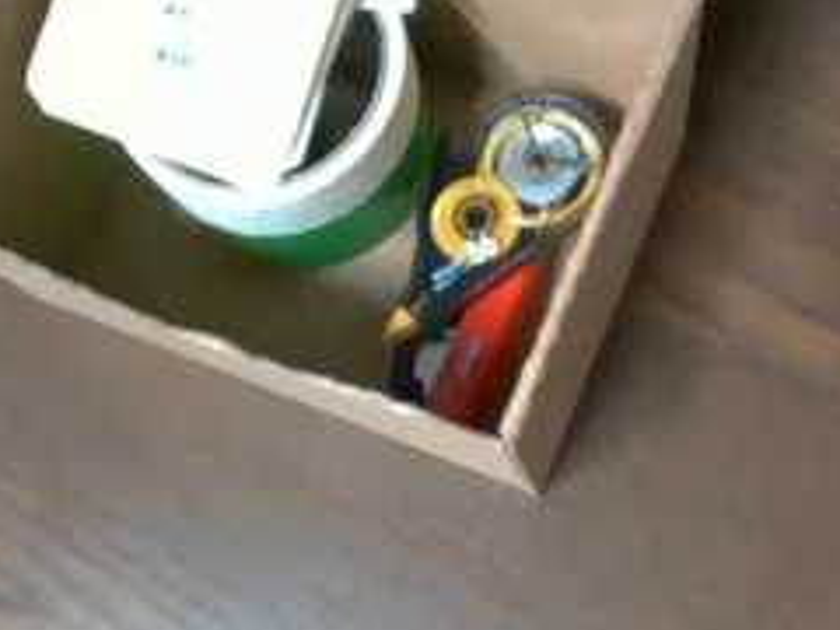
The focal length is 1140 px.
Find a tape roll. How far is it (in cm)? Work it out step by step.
Location: (337, 204)
Opposite edges: (218, 226), (418, 97)
Apparent size = √((418 − 218)² + (226 − 97)²) = 238 px
True size ≈ 7.1 cm
Depth = focal length × true size ÷ apparent size = 1140 × 7.1 ÷ 238 = 34.0 cm
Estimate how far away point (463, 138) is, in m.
0.400
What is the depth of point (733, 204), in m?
0.388
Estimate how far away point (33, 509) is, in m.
0.393
